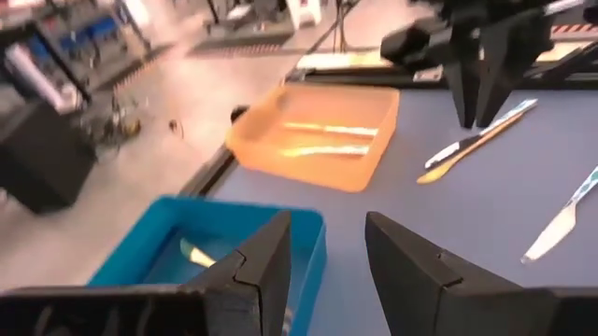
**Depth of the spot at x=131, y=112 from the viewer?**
The spot at x=131, y=112 is at a depth of 312.8 centimeters.

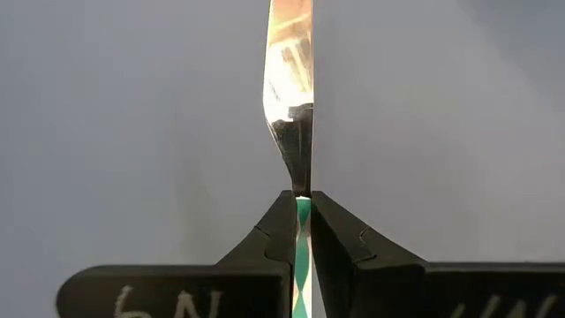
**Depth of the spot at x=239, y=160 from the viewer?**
The spot at x=239, y=160 is at a depth of 16.0 centimeters.

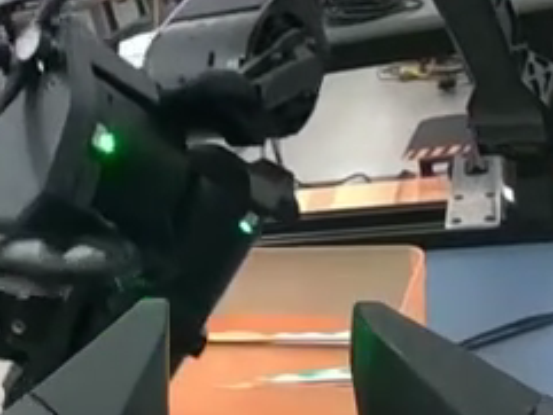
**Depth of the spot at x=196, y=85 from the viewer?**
The spot at x=196, y=85 is at a depth of 29.1 centimeters.

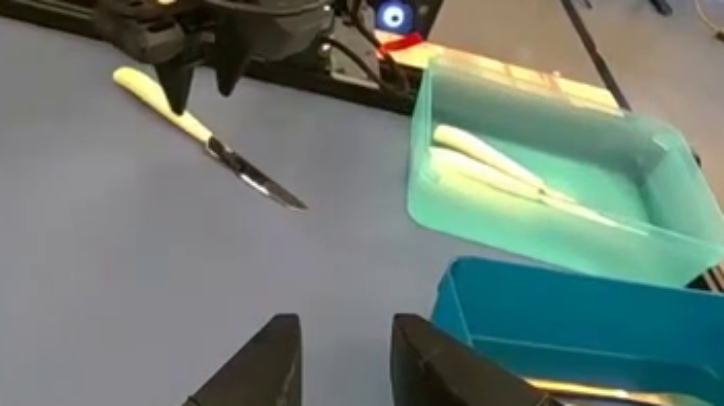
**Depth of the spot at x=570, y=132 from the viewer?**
The spot at x=570, y=132 is at a depth of 68.2 centimeters.

